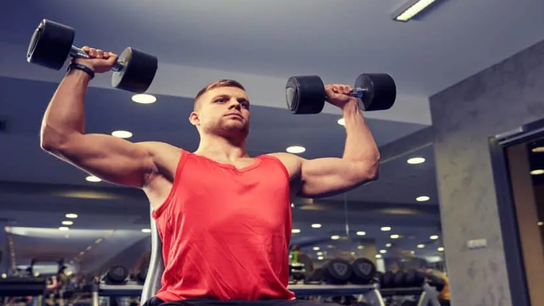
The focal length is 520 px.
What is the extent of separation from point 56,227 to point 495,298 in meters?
4.35

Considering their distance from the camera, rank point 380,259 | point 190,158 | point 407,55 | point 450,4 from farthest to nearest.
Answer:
1. point 380,259
2. point 407,55
3. point 450,4
4. point 190,158

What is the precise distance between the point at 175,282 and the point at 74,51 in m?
0.60

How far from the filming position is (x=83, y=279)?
509cm

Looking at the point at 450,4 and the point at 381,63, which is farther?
the point at 381,63

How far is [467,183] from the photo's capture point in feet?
11.7

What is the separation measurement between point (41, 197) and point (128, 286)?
2.56 metres

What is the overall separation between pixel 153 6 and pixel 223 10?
1.16 ft

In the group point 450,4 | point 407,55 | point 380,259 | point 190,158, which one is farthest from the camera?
point 380,259

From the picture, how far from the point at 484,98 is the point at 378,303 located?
5.16 feet

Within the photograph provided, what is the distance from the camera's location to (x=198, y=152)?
1370 millimetres

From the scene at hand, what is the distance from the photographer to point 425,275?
4974 millimetres

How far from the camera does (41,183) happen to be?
17.7 feet

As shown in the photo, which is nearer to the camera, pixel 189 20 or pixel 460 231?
pixel 189 20

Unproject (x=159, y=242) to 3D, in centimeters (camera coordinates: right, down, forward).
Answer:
(-27, 22, 125)

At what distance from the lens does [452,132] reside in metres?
3.75

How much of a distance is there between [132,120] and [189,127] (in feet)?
1.39

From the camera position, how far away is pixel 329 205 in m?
5.54

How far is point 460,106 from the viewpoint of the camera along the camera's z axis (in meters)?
3.72

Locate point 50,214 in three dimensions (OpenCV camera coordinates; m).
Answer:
(-2.37, 0.66, 5.53)

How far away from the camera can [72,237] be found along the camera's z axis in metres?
5.48

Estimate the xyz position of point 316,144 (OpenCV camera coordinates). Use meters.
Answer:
(0.37, -0.07, 4.43)

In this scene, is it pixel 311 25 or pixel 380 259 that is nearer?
pixel 311 25
